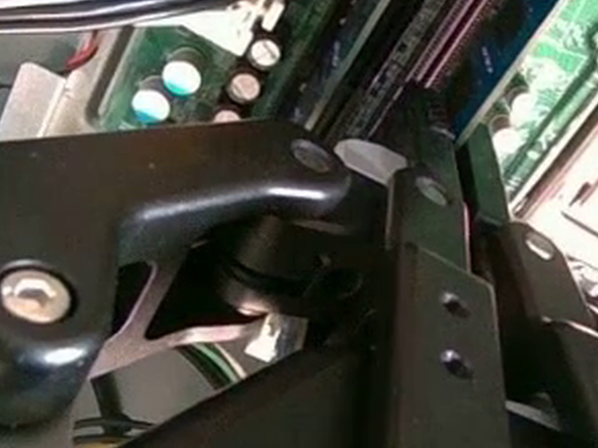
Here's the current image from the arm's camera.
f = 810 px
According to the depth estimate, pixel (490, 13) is 6.3 inches from the camera.
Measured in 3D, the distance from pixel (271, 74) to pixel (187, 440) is 4.2 inches.
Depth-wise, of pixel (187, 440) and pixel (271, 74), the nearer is pixel (187, 440).
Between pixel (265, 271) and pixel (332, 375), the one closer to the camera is pixel (332, 375).
